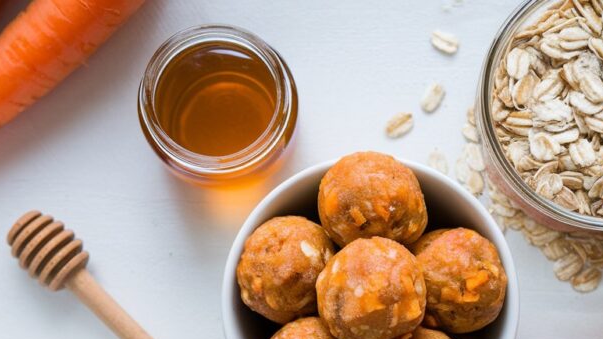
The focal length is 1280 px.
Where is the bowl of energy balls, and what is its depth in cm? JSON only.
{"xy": [369, 301], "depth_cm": 39.2}
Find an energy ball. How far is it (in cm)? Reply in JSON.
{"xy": [371, 200], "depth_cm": 40.9}
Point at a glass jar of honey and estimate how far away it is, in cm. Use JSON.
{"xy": [218, 103], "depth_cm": 48.9}
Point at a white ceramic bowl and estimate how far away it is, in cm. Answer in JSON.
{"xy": [261, 328], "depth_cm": 45.2}
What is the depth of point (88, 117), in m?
0.503
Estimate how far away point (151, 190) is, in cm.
50.2
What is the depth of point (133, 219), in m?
0.502
